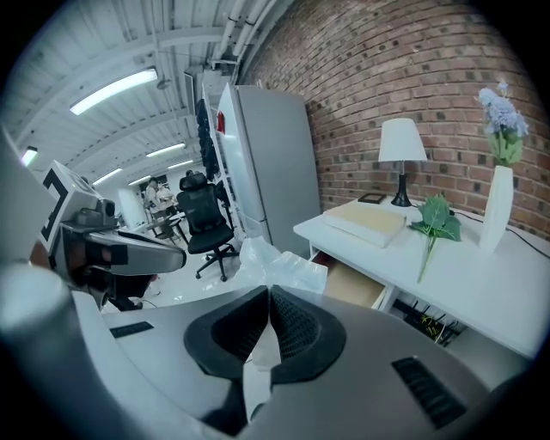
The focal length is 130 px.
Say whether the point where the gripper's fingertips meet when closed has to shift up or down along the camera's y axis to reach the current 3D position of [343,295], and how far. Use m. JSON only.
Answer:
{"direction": "down", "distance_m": 0.228}

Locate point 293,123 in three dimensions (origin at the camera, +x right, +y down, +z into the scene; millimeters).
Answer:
(140, -663, 758)

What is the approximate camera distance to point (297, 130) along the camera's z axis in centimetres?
78.6

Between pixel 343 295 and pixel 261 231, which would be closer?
pixel 343 295

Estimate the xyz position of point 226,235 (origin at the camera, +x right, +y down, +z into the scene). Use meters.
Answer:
(-0.499, 0.154, 1.348)

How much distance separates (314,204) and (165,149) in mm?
4433

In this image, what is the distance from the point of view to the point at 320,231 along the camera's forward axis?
1.398ft

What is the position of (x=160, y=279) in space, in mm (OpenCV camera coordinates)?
(-1598, 839, 1407)

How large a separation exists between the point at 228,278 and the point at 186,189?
3.831ft

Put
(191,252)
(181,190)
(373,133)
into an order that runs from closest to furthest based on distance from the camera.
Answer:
(373,133) < (191,252) < (181,190)

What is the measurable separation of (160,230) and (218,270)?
1.909 m

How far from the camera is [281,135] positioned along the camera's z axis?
741mm

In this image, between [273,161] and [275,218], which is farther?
[275,218]

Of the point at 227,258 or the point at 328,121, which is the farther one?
the point at 227,258

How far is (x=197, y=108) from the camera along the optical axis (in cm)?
93.6

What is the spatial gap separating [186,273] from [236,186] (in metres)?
1.410

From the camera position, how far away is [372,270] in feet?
0.746

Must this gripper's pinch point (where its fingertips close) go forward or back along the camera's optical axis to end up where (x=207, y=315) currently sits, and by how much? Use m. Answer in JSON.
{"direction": "back", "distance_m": 0.050}

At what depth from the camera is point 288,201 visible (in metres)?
0.879

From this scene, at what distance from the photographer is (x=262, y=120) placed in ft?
2.168

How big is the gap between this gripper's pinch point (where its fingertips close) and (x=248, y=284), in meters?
0.027

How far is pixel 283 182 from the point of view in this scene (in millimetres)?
825

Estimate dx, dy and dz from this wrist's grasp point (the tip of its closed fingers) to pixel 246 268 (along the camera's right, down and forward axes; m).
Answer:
(-0.021, -0.003, 0.023)

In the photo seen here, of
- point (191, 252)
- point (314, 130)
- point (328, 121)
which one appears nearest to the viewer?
point (328, 121)

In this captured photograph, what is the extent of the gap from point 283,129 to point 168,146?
419.9cm

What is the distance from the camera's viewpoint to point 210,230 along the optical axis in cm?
155.2

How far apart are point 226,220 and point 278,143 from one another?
4.122ft
